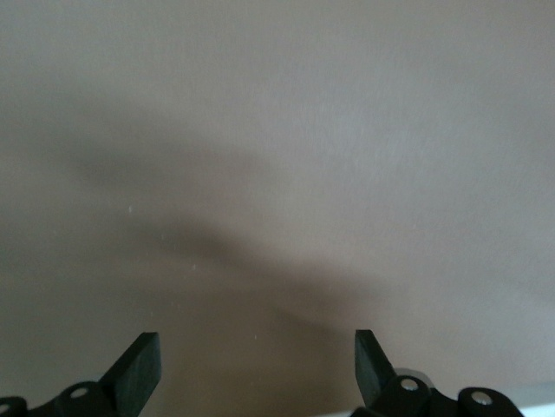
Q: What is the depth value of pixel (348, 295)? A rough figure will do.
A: 27 cm
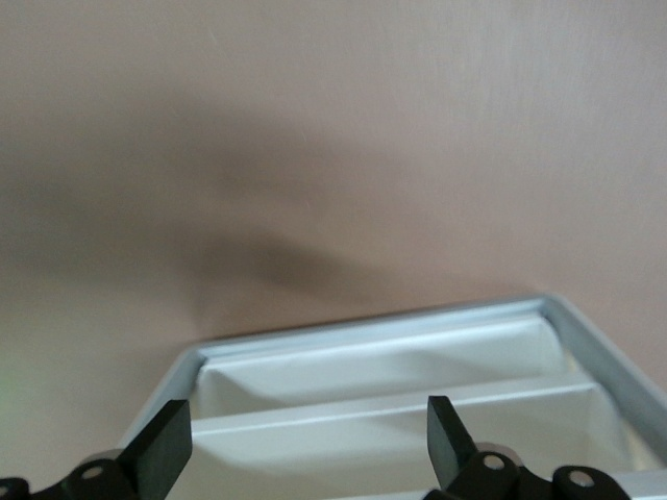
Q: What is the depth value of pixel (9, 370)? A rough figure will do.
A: 35 cm
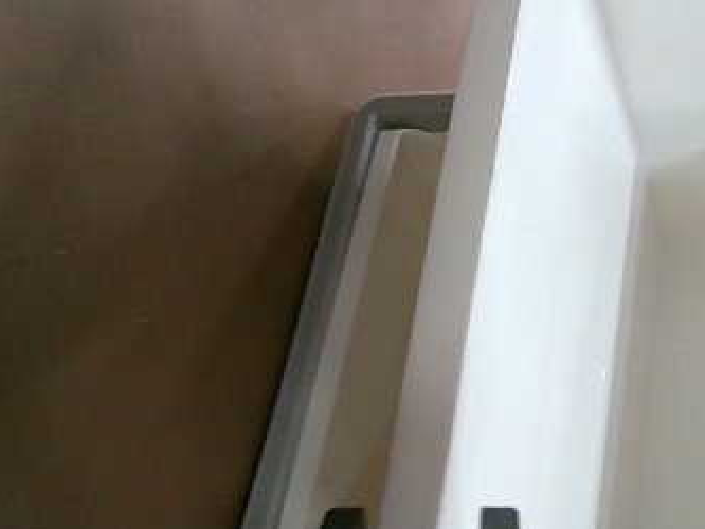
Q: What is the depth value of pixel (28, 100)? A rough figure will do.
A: 26 cm
